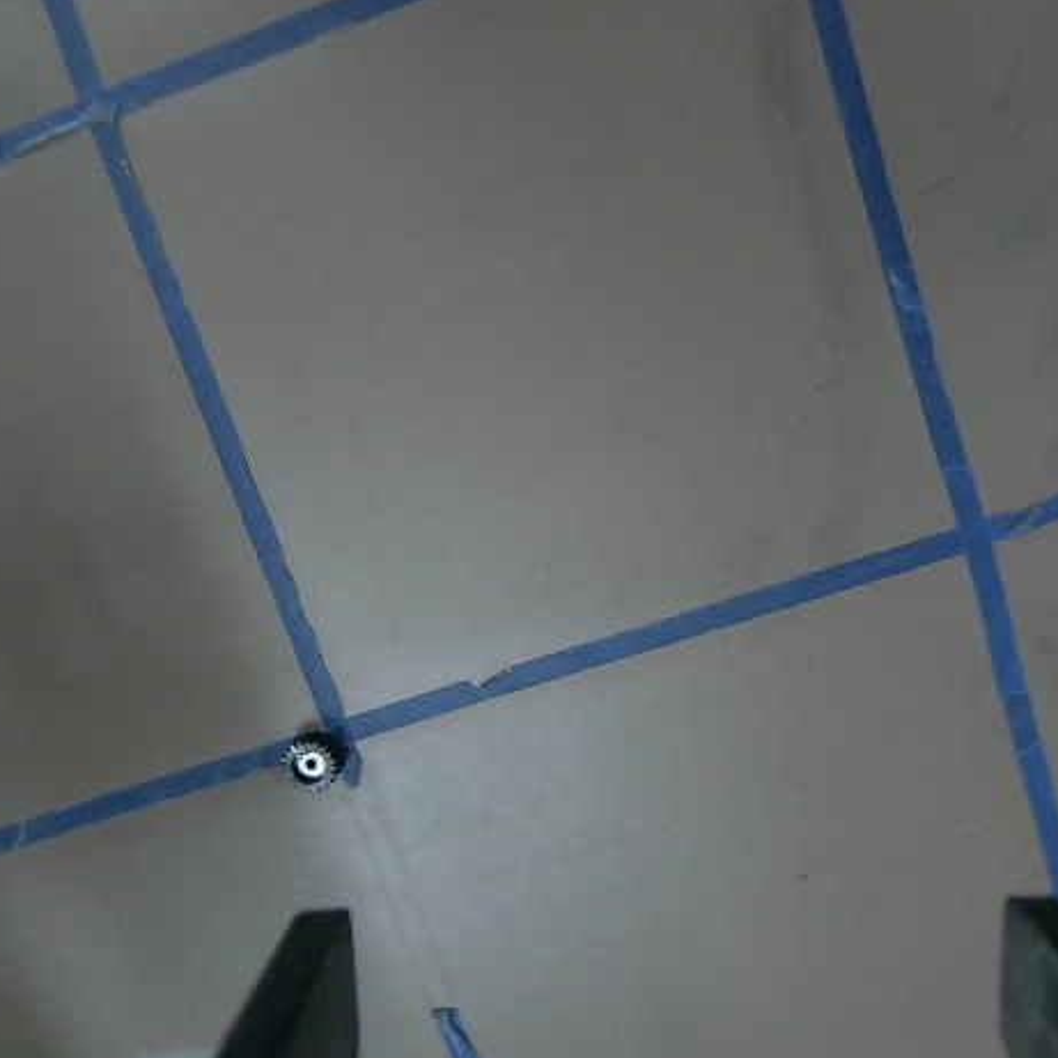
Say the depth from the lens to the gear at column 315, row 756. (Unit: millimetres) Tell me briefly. Its depth is about 405 mm.
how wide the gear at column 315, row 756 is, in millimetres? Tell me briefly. Approximately 22 mm.
